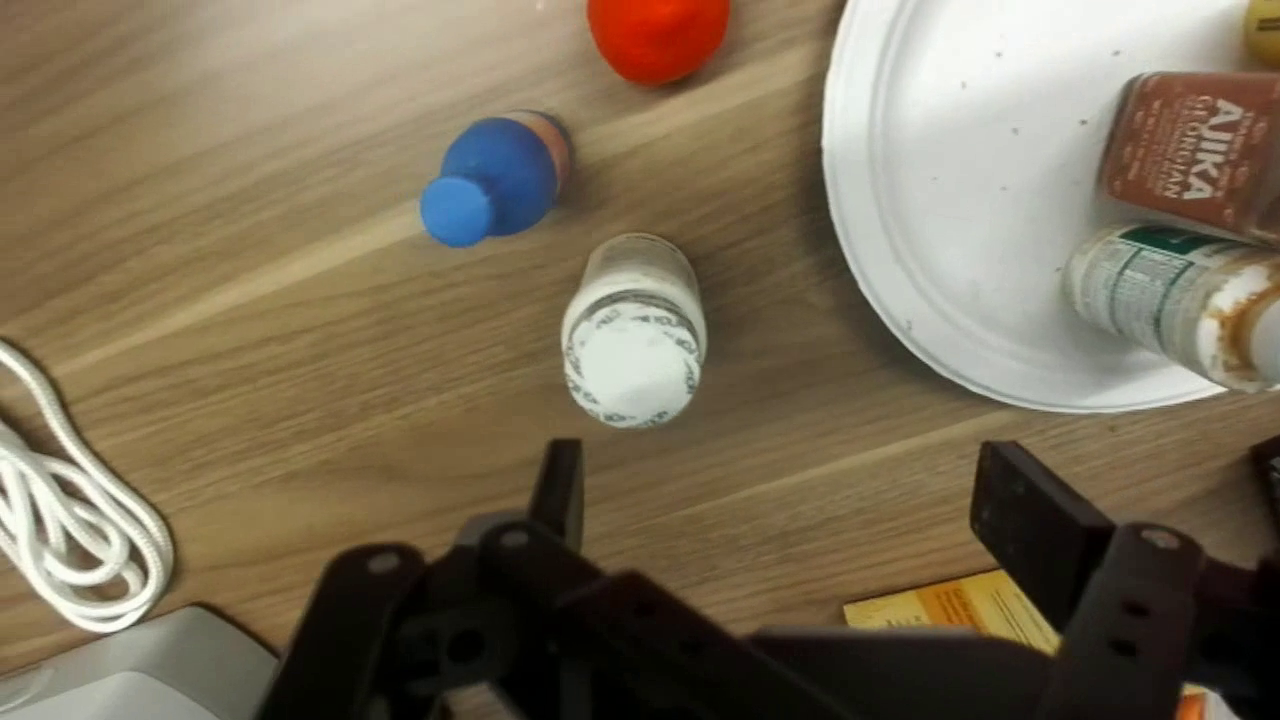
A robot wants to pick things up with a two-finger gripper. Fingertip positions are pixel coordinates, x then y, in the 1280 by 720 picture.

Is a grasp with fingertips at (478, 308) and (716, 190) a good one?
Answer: No

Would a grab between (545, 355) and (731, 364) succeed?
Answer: Yes

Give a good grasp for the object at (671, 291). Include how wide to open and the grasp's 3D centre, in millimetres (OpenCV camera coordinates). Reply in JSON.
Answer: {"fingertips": [[536, 318], [738, 333]], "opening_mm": 65, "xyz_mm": [-2, -12, 237]}

